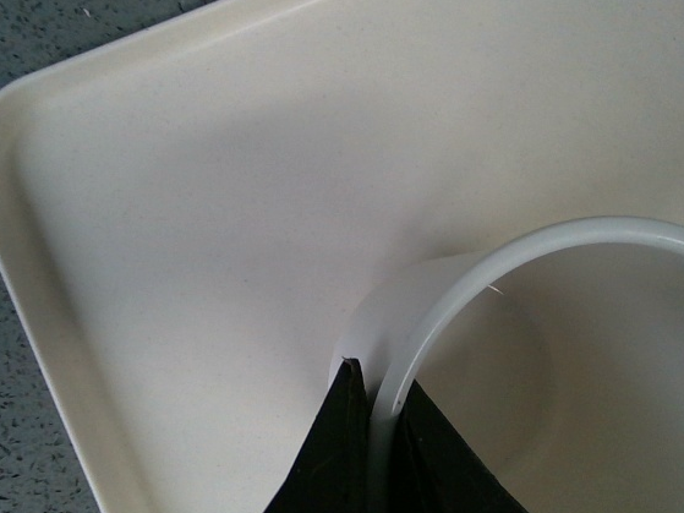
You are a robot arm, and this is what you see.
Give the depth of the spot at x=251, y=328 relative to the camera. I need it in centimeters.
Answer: Around 18.5 cm
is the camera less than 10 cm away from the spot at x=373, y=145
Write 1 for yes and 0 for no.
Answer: 0
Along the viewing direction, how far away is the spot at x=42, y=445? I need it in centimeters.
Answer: Around 17.3 cm
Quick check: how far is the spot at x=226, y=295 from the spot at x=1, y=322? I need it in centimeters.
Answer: Around 8.5 cm
